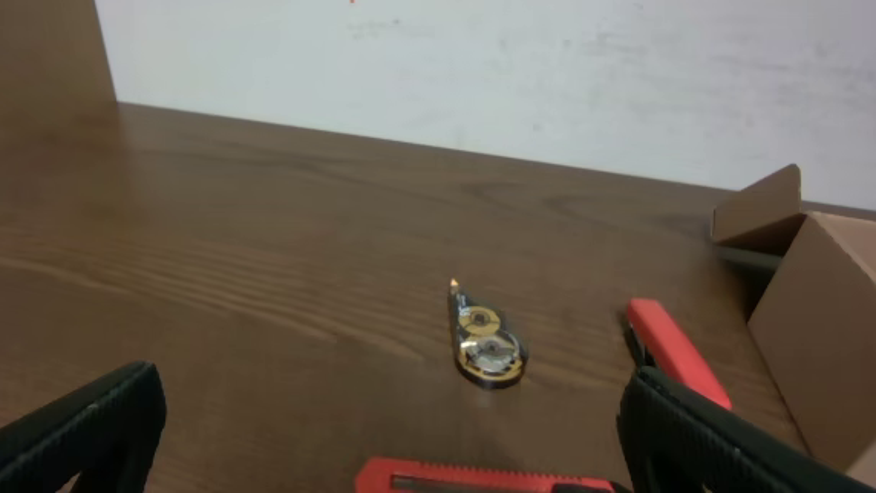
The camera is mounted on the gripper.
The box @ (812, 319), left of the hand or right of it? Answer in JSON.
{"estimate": "right"}
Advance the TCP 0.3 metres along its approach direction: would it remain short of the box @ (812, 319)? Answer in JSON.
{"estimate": false}
